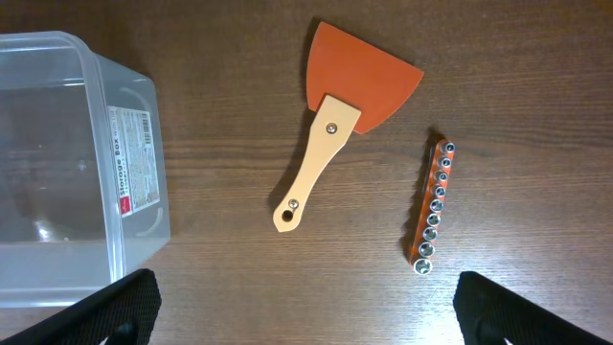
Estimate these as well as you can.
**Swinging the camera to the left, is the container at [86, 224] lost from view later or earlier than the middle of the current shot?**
later

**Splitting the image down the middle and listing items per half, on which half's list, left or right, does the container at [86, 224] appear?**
left

